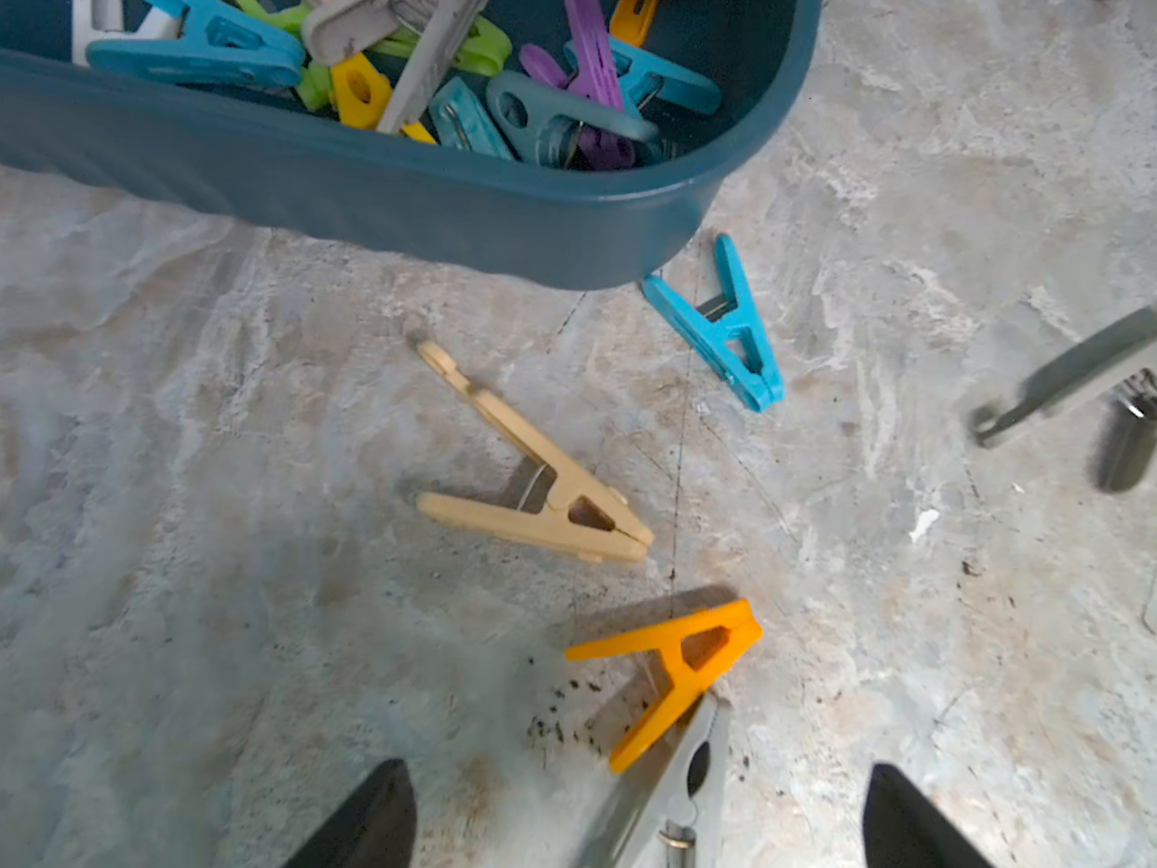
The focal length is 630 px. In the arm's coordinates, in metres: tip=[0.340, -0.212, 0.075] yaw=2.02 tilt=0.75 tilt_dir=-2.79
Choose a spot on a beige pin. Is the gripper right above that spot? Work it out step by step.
Beige pin: at (571, 493)
Spot straight below the gripper: (617, 710)
Error right in the image ≈ -0.012 m
Error up in the image ≈ 0.049 m
Image right, in the arm's axes = (cos(yaw), sin(yaw)) = (cos(2.02), sin(2.02)) = (-0.434, 0.901)
Image up, in the arm's axes = (-sin(yaw), cos(yaw)) = (-0.901, -0.434)
Move = error right · image right + error up · image up = -0.012 · (-0.434, 0.901) + 0.049 · (-0.901, -0.434) = (-0.039, -0.032) m
New position = tip + move = (0.340, -0.212) + (-0.039, -0.032) = (0.301, -0.244) m
Distance to move = √((-0.039)² + (-0.032)²) = 0.050 m
Lined up (within 0.02 m)? 0.050 ≥ 0.02, so no
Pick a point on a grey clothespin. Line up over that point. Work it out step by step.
Grey clothespin: at (676, 821)
Spot straight below the gripper: (617, 710)
Error right in the image ≈ 0.014 m
Error up in the image ≈ -0.023 m
Image right, in the arm's axes = (cos(yaw), sin(yaw)) = (cos(2.02), sin(2.02)) = (-0.434, 0.901)
Image up, in the arm's axes = (-sin(yaw), cos(yaw)) = (-0.901, -0.434)
Move = error right · image right + error up · image up = 0.014 · (-0.434, 0.901) + (-0.023) · (-0.901, -0.434) = (0.015, 0.023) m
New position = tip + move = (0.340, -0.212) + (0.015, 0.023) = (0.355, -0.189) m
Distance to move = √(0.015² + 0.023²) = 0.027 m
Already lined up (within 0.02 m)? 0.027 ≥ 0.02, so no
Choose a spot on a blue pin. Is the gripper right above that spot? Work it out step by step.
Blue pin: at (727, 328)
Spot straight below the gripper: (617, 710)
Error right in the image ≈ 0.030 m
Error up in the image ≈ 0.093 m
Image right, in the arm's axes = (cos(yaw), sin(yaw)) = (cos(2.02), sin(2.02)) = (-0.434, 0.901)
Image up, in the arm's axes = (-sin(yaw), cos(yaw)) = (-0.901, -0.434)
Move = error right · image right + error up · image up = 0.030 · (-0.434, 0.901) + 0.093 · (-0.901, -0.434) = (-0.097, -0.013) m
New position = tip + move = (0.340, -0.212) + (-0.097, -0.013) = (0.243, -0.225) m
Distance to move = √((-0.097)² + (-0.013)²) = 0.098 m
Lined up (within 0.02 m)? 0.098 ≥ 0.02, so no
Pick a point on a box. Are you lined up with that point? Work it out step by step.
Box: at (297, 174)
Spot straight below the gripper: (617, 710)
Error right in the image ≈ -0.071 m
Error up in the image ≈ 0.106 m
Image right, in the arm's axes = (cos(yaw), sin(yaw)) = (cos(2.02), sin(2.02)) = (-0.434, 0.901)
Image up, in the arm's axes = (-sin(yaw), cos(yaw)) = (-0.901, -0.434)
Move = error right · image right + error up · image up = -0.071 · (-0.434, 0.901) + 0.106 · (-0.901, -0.434) = (-0.065, -0.110) m
New position = tip + move = (0.340, -0.212) + (-0.065, -0.110) = (0.275, -0.322) m
Distance to move = √((-0.065)² + (-0.110)²) = 0.128 m
Lined up (within 0.02 m)? 0.128 ≥ 0.02, so no
